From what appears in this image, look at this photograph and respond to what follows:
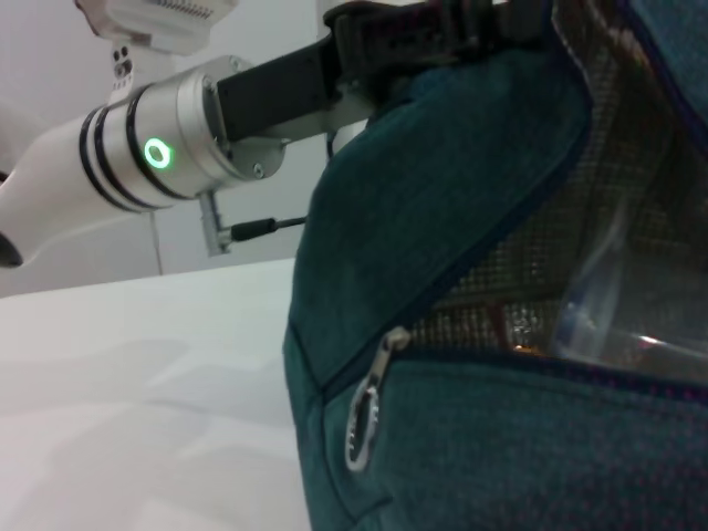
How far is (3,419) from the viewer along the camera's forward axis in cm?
44.9

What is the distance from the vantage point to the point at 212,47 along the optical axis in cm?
120.5

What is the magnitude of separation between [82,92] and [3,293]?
0.41 metres

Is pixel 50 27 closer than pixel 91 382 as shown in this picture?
No

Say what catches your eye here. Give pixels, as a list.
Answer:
- clear lunch box (618, 321)

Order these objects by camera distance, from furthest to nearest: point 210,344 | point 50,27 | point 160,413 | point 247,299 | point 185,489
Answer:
1. point 50,27
2. point 247,299
3. point 210,344
4. point 160,413
5. point 185,489

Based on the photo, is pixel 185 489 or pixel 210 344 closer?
pixel 185 489

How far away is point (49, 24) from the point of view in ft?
3.79

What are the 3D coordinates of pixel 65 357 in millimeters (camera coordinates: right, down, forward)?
(-234, 71, 534)

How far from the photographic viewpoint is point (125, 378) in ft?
1.64

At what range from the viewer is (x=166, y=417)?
1.469 feet

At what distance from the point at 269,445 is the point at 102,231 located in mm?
989

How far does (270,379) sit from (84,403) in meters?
0.13

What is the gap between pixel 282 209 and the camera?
4.371ft

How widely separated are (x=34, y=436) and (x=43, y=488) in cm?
6.1

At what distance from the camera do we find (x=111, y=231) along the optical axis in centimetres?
128.9

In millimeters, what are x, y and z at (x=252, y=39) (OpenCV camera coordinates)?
(-196, -413, 1214)

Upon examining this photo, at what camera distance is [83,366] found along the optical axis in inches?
20.43
